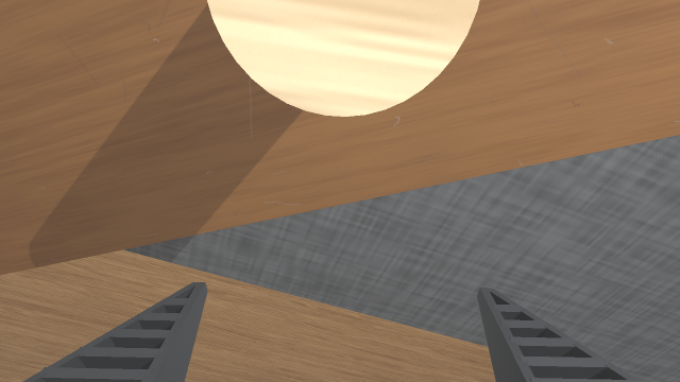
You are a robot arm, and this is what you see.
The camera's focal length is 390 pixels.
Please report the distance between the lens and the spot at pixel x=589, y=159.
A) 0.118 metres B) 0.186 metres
B
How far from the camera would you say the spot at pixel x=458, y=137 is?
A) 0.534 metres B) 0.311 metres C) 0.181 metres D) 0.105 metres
C
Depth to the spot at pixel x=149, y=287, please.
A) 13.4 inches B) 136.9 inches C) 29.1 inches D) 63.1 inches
D
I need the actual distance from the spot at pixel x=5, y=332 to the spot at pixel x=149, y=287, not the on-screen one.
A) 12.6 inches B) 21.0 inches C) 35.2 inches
C
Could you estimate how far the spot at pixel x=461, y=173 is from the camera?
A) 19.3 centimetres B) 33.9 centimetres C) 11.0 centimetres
A
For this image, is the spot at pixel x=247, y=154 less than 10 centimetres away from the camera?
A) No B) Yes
A
